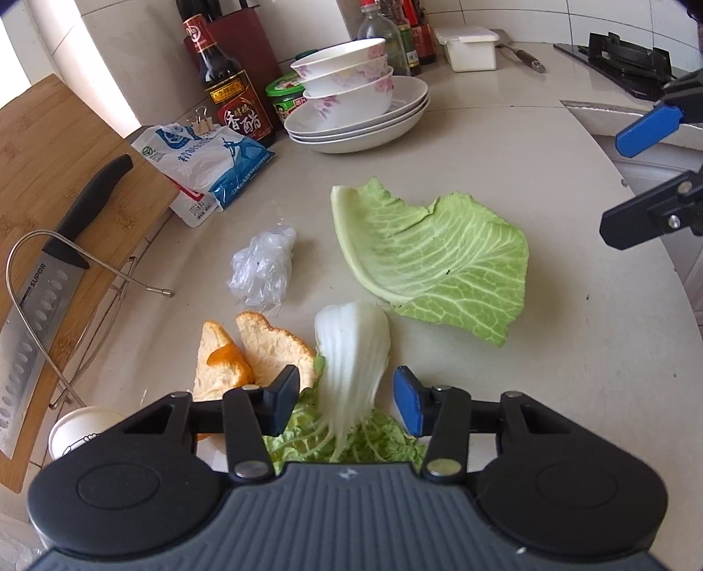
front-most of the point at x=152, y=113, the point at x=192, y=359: point at x=192, y=359
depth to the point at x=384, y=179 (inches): 11.7
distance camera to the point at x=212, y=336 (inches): 7.4
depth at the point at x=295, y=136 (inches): 13.2
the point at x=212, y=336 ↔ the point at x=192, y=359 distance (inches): 2.3
